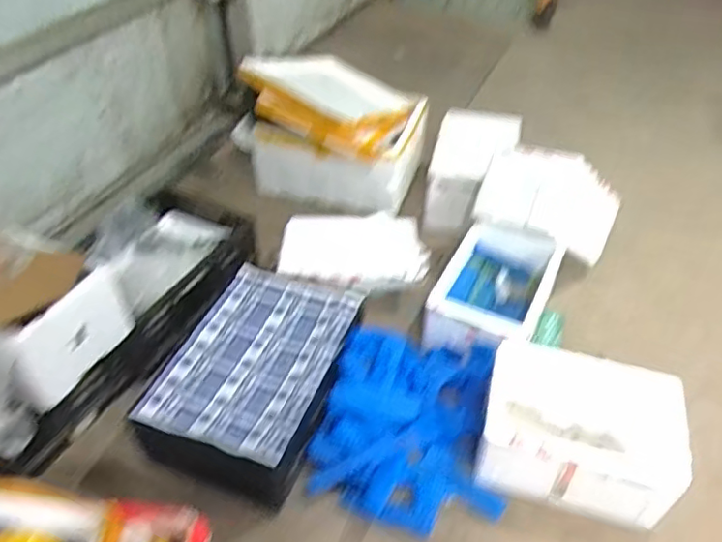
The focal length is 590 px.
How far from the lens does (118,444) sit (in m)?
1.435

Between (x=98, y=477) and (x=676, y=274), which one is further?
(x=676, y=274)

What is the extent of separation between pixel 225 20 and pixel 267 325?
1754 millimetres

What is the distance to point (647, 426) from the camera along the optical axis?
1.442 meters

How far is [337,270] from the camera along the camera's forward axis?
5.987 feet

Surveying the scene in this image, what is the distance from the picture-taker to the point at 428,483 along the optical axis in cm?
142.3

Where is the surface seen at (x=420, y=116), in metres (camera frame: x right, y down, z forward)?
(0.234, -0.608, 2.319)

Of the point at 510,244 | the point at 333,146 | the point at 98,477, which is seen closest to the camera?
the point at 98,477

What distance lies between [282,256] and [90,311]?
660 millimetres

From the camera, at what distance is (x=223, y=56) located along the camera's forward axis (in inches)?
107.89

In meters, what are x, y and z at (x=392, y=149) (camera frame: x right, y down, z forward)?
(0.109, -0.423, 2.050)

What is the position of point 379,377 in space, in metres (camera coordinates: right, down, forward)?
(0.050, 0.284, 1.564)

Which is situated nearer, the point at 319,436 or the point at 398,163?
the point at 319,436

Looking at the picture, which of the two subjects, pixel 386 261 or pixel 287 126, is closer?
pixel 386 261

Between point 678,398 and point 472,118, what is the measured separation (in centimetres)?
118.2

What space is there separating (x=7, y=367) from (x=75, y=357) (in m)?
0.146

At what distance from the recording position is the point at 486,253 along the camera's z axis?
1796 millimetres

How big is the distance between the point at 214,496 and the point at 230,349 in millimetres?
346

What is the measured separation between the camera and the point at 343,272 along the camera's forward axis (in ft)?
5.981

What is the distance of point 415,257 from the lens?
1.855 meters

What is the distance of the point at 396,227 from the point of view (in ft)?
6.297

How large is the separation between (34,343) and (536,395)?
1218 mm

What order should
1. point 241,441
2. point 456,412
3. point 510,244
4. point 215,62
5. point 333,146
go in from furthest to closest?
1. point 215,62
2. point 333,146
3. point 510,244
4. point 456,412
5. point 241,441
